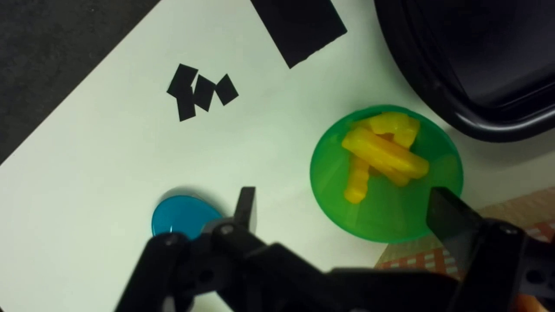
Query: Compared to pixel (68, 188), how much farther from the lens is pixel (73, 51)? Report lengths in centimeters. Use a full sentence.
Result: Compared with pixel (68, 188), pixel (73, 51) is farther from the lens by 83.7 cm.
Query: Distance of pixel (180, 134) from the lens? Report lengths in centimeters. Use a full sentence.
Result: The depth at pixel (180, 134) is 29.5 cm.
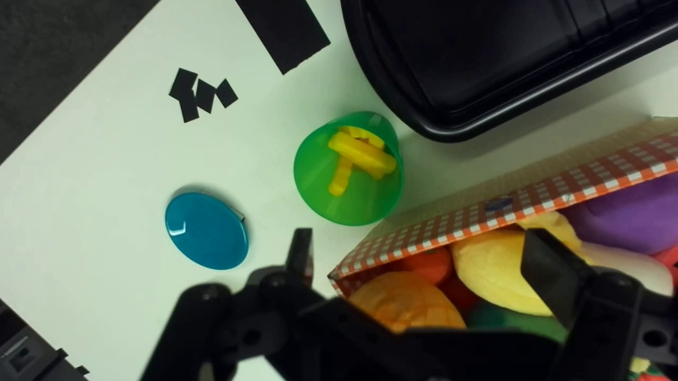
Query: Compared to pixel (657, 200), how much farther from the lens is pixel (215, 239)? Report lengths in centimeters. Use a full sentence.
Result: Compared with pixel (657, 200), pixel (215, 239) is farther from the lens by 18.9 cm.
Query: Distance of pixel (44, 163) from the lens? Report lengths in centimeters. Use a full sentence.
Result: The depth at pixel (44, 163) is 43.9 cm.
